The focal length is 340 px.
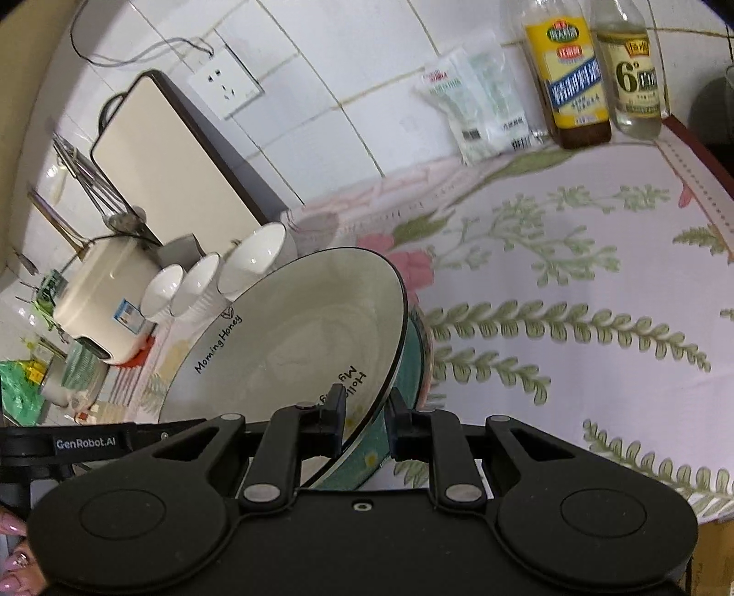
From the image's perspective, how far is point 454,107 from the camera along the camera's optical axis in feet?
1.066

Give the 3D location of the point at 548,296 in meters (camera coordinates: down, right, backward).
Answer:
(-0.017, 0.144, -0.236)

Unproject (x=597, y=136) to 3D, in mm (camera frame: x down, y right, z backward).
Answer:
(-208, 270, -281)

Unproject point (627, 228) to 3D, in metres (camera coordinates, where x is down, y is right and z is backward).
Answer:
(-0.079, 0.232, -0.224)

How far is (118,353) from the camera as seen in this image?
22.37 inches

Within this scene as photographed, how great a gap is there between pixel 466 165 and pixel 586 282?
0.773 ft

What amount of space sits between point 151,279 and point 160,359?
0.199m

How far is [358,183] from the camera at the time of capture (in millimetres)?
492

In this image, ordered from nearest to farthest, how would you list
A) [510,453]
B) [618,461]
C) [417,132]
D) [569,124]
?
[510,453], [618,461], [569,124], [417,132]

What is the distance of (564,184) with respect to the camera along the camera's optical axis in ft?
0.944

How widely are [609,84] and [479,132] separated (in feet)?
0.601

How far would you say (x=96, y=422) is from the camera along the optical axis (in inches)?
22.62

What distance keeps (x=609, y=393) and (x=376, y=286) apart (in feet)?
0.542

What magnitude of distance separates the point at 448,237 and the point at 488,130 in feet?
0.472

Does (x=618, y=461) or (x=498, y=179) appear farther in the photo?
(x=498, y=179)

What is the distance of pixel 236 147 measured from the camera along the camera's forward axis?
461mm

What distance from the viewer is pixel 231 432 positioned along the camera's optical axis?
0.081 meters

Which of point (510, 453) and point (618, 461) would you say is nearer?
point (510, 453)

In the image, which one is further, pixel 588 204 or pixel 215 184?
pixel 215 184

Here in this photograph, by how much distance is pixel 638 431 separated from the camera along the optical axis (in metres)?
0.149

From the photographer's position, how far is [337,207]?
0.481m

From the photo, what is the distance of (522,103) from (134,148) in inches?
23.49

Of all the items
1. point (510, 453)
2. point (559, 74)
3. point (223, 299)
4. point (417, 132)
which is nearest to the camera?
point (510, 453)
